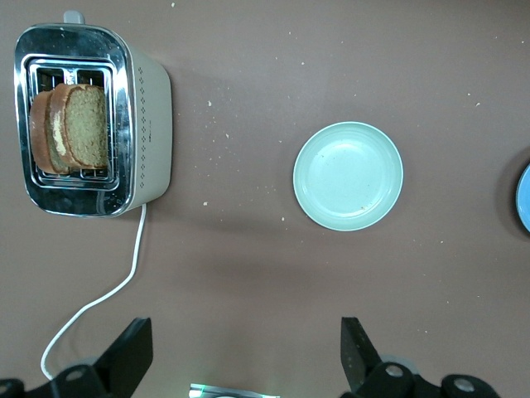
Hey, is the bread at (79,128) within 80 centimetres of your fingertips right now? Yes
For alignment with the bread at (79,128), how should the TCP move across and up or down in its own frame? 22.3 centimetres to the left; 13.3 centimetres up
